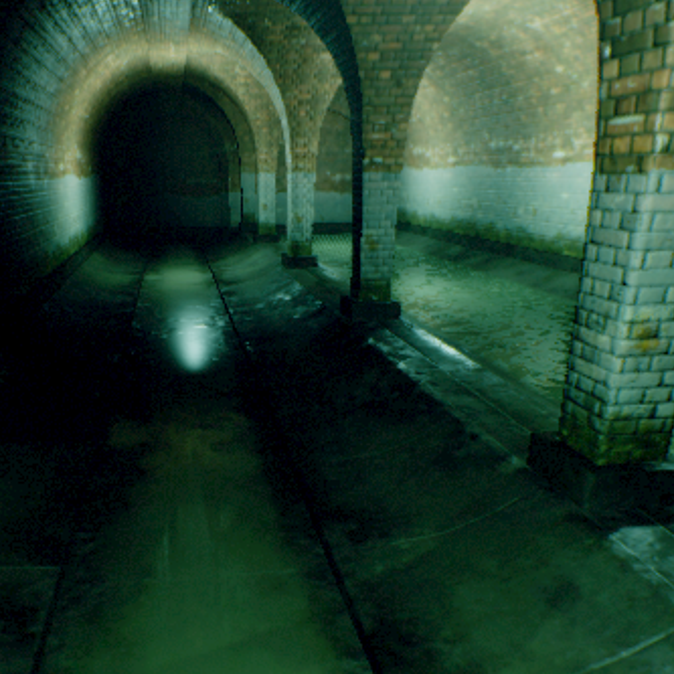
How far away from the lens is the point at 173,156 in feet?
71.7

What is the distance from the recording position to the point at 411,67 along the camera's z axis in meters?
7.97

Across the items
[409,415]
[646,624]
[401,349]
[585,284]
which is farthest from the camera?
[401,349]

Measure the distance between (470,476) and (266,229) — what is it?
14370 mm

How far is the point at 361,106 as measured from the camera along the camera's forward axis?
26.5ft

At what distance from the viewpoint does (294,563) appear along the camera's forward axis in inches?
157

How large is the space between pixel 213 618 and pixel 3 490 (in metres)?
2.01

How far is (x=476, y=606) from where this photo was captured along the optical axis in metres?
3.41

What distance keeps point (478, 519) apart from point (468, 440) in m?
0.91

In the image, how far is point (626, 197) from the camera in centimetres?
373

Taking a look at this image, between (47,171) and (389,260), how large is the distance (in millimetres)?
6719

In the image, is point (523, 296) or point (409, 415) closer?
point (409, 415)

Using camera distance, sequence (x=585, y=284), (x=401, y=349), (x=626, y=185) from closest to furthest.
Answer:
(x=626, y=185) < (x=585, y=284) < (x=401, y=349)

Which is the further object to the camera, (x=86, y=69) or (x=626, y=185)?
(x=86, y=69)

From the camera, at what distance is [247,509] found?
182 inches

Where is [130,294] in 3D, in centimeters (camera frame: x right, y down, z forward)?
(-409, -81, 1235)

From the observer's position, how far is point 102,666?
2.95 metres

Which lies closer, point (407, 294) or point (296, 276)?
point (296, 276)

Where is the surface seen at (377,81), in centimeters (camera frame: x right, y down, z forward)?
(37, -286, 794)

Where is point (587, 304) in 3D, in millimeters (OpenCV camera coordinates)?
(1381, -153, 4046)

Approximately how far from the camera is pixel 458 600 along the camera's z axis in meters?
3.47

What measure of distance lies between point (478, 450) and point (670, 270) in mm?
1688

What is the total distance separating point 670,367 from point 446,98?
585 inches
